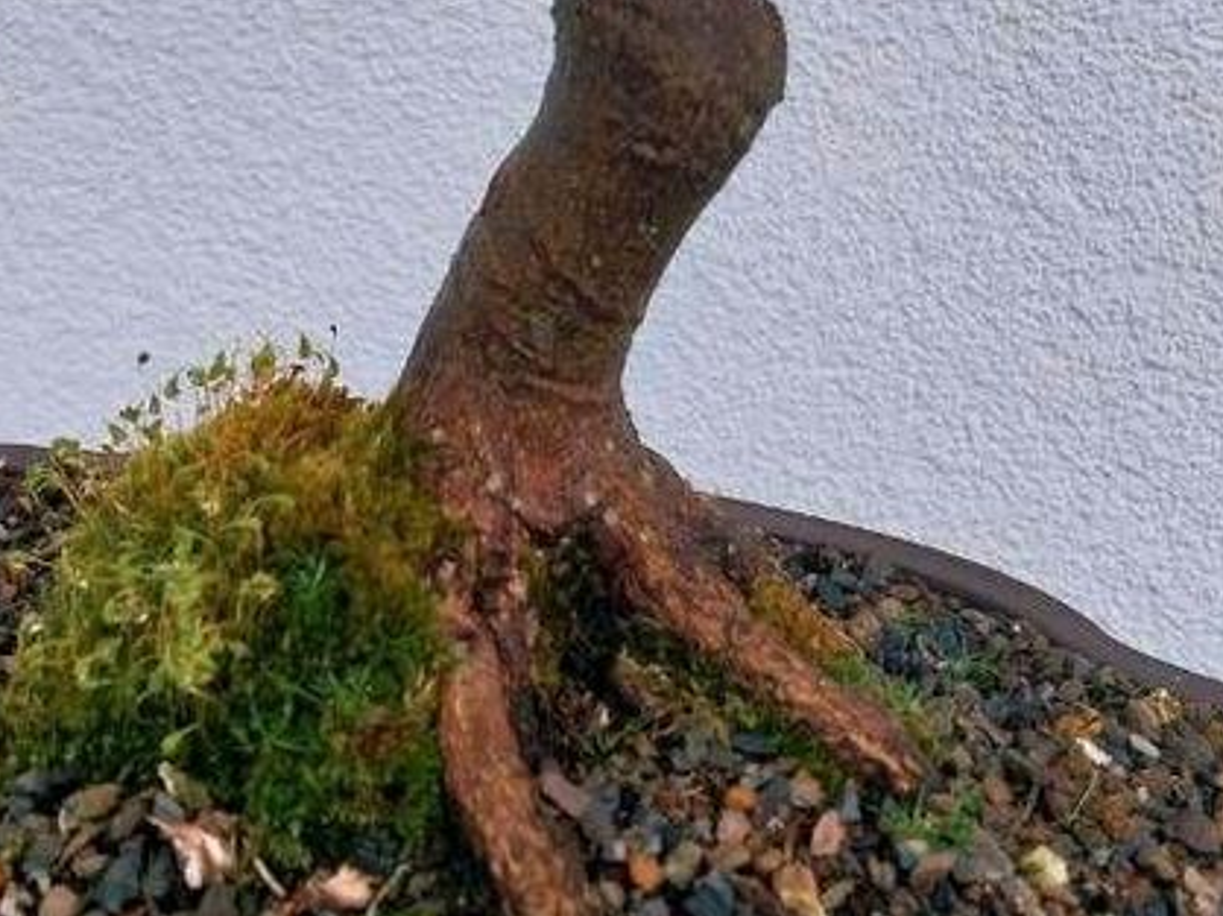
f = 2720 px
So how far away from us is the exposed root at 648,583 in this picture?
A: 0.483 m B: 0.816 m C: 1.380 m
-> A
How far into the scene is the green moss at 244,616, counting from the camera?
A: 1.136 m B: 0.458 m C: 0.721 m
-> B
Is distance camera to the point at 633,57 smaller than 1 m?
A: Yes B: No
-> A
Estimate how far from the lens the point at 738,853 is.
A: 0.247 m B: 0.450 m
-> B
Depth of the point at 686,858 from the viewer?
A: 1.730 m B: 3.399 m C: 0.880 m D: 0.448 m
-> D
Determine the distance from the point at 469,422 to the green moss at 244,616.
A: 0.056 m B: 0.114 m C: 0.028 m D: 0.014 m
-> A
